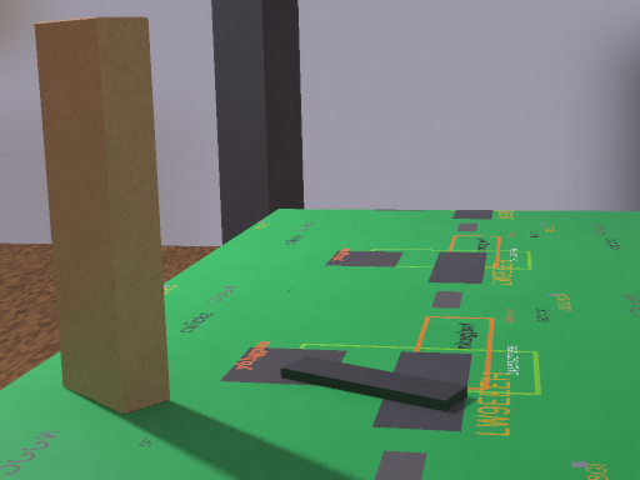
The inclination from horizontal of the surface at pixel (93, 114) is 90°.
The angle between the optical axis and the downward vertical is 79°.
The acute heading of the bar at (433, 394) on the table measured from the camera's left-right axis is 34°.
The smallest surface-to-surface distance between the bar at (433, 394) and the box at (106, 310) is 70 mm.
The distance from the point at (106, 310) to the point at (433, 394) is 183 mm.
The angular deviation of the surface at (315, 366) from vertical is 90°.
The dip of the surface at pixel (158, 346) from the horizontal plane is 90°.
